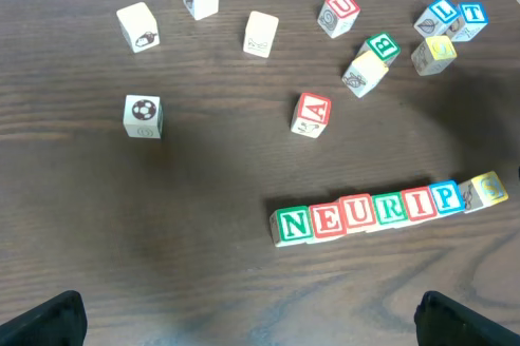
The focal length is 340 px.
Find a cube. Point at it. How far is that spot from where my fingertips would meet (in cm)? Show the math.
Where the fingertips would meet: at (244, 311), depth ≈ 9.5 cm
Cube: at (310, 113), depth ≈ 33.0 cm
Ahead = object depth − fingertip depth = 33.0 − 9.5 = 23.5 cm
Right of the fingertips ≈ 6.1 cm
Down from the fingertips ≈ -10.8 cm
Distance = √(ahead² + right² + down²) = √(23.5² + 6.1² + (-10.8)²) = 26.6 cm
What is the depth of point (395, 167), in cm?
35.8
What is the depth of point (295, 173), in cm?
34.3
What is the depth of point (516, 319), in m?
0.327
